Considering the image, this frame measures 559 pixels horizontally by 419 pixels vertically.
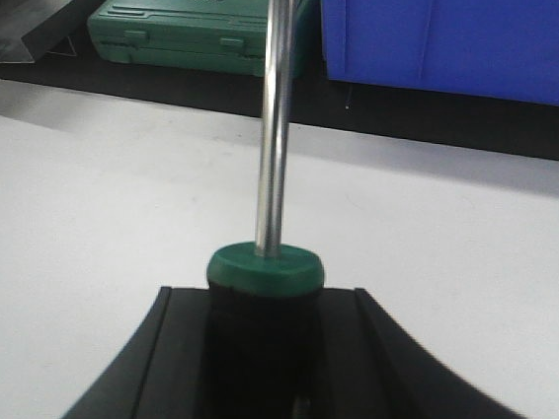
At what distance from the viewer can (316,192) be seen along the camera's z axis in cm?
61.4

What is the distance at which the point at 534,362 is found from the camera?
455mm

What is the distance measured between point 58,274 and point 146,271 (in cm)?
10.4

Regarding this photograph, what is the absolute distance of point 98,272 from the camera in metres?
0.560

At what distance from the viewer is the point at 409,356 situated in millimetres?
84

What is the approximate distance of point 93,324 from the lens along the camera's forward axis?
1.695 ft

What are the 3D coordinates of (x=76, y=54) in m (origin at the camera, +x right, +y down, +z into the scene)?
(-0.335, -0.257, 0.795)

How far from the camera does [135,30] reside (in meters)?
0.725

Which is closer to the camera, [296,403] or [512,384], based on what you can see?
[296,403]

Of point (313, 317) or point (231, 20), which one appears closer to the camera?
point (313, 317)

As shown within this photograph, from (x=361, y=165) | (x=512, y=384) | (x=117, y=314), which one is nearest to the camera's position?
(x=512, y=384)

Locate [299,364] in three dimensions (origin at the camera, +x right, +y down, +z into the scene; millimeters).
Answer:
(4, 31, 98)

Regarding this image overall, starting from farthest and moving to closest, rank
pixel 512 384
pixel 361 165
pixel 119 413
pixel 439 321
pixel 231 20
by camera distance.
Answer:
pixel 231 20 > pixel 361 165 > pixel 439 321 > pixel 512 384 > pixel 119 413

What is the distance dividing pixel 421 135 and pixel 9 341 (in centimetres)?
54.6

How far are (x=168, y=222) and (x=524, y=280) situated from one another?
1.317 ft

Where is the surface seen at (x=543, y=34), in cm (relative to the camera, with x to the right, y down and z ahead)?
(29.3, -19.5, 54.9)

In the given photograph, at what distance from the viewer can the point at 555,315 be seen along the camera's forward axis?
48.3 centimetres

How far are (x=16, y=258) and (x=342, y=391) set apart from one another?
604 mm

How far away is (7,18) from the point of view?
886 millimetres

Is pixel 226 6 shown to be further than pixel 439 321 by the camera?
Yes

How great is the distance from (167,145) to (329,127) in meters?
0.234

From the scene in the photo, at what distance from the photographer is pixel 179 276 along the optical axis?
54.7 centimetres

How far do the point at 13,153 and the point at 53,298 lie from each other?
11.46 inches
